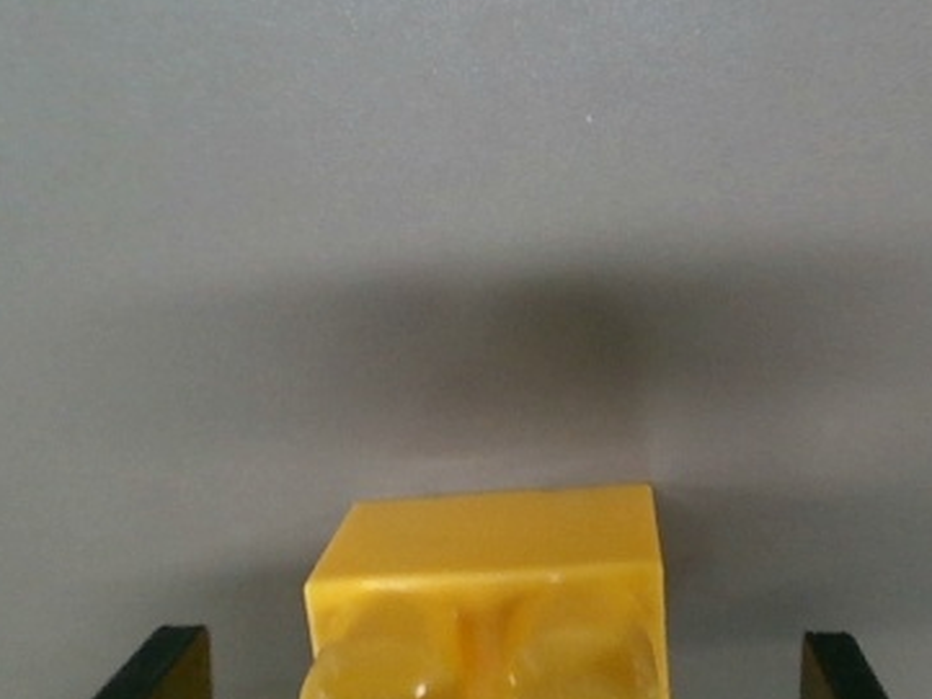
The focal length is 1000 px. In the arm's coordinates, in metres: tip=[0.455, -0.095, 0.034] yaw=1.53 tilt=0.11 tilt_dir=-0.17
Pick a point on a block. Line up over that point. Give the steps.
Block: pixel (489, 635)
Spot straight below the gripper: (510, 652)
Error right in the picture ≈ -0.004 m
Error up in the picture ≈ 0.000 m
Picture right, in the arm's axes = (cos(yaw), sin(yaw)) = (cos(1.53), sin(1.53)) = (0.041, 0.999)
Picture up, in the arm's axes = (-sin(yaw), cos(yaw)) = (-0.999, 0.041)
Move = error right × picture right + error up × picture up = -0.004 × (0.041, 0.999) + 0.000 × (-0.999, 0.041) = (0.000, -0.004) m
Target = tip + move = (0.455, -0.095) + (0.000, -0.004) = (0.455, -0.099) m
Length of the move = √(0.000² + (-0.004)²) = 0.004 m
Lined up already (within 0.02 m)? 0.004 < 0.02, so yes
